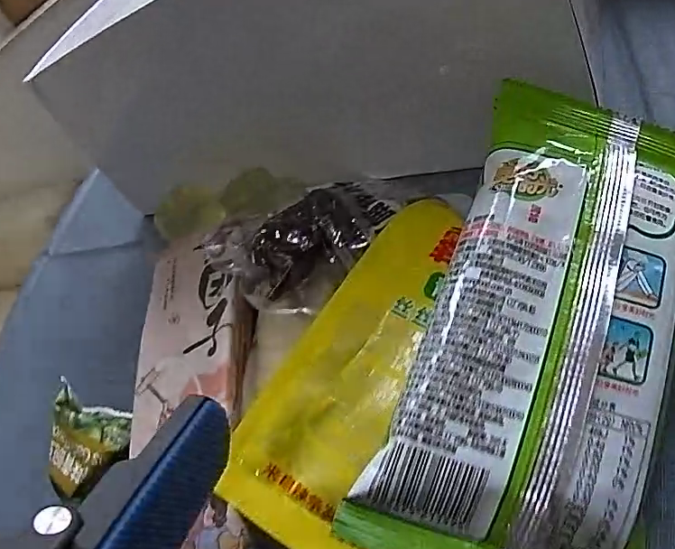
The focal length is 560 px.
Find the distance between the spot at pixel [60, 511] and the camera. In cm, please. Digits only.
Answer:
7.5
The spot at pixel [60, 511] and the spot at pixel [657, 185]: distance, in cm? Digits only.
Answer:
17.1
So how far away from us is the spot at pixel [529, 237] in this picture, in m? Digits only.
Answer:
0.143
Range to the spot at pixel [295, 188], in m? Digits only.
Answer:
0.248
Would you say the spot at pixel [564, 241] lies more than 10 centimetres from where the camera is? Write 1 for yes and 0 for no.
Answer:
1
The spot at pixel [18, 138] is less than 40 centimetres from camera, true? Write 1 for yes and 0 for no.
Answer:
0
